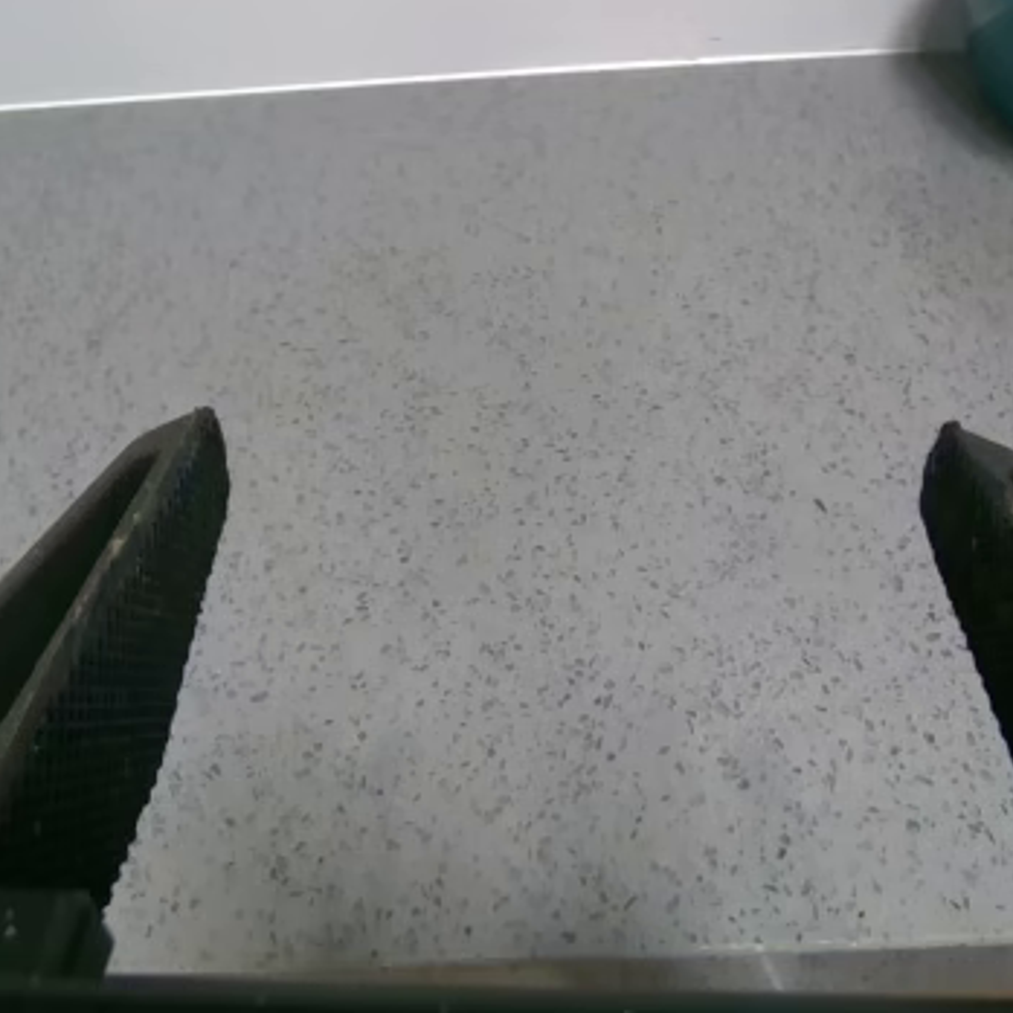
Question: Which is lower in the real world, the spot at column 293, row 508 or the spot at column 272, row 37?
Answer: The spot at column 293, row 508 is lower.

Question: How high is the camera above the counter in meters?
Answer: It's 0.263 m up.

